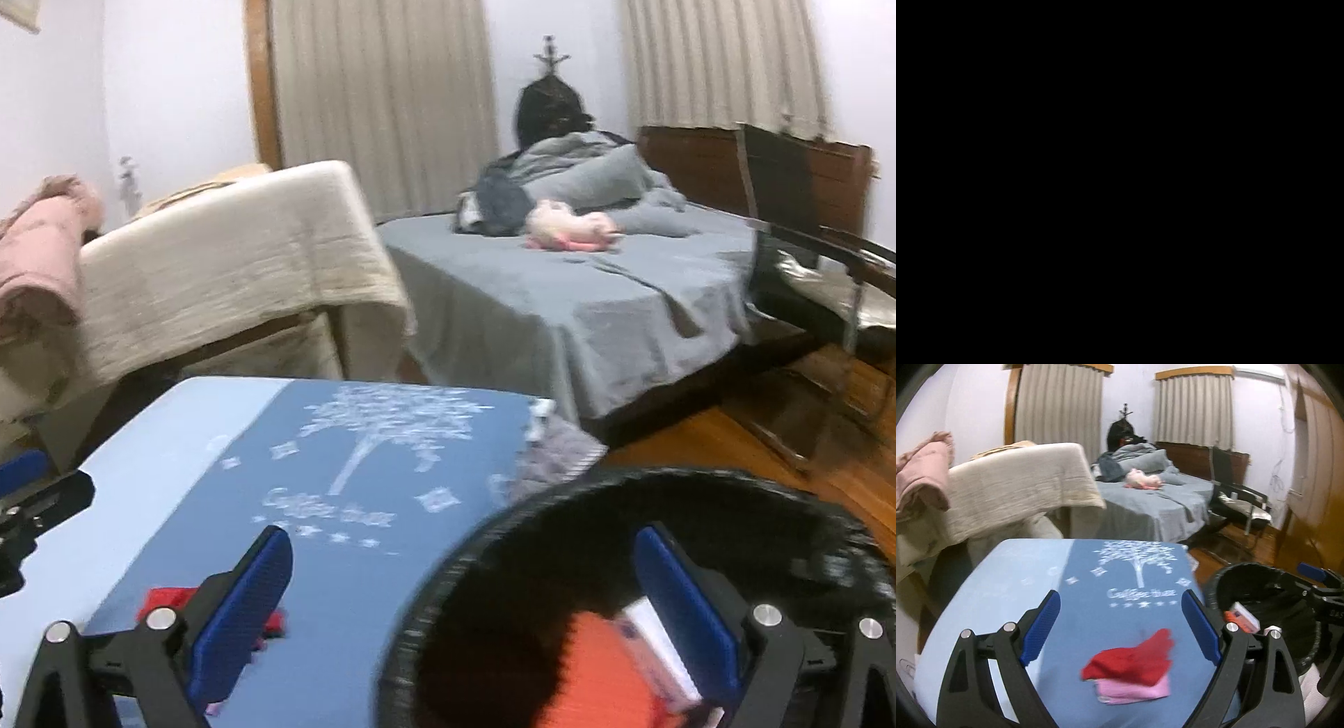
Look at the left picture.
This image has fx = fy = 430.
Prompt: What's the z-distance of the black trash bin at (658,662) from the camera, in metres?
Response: 0.236m.

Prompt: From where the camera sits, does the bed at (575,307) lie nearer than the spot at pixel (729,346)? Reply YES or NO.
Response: YES.

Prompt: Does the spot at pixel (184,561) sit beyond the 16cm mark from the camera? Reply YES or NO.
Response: YES.

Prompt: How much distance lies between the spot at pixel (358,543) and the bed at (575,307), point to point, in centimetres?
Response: 70.8cm.

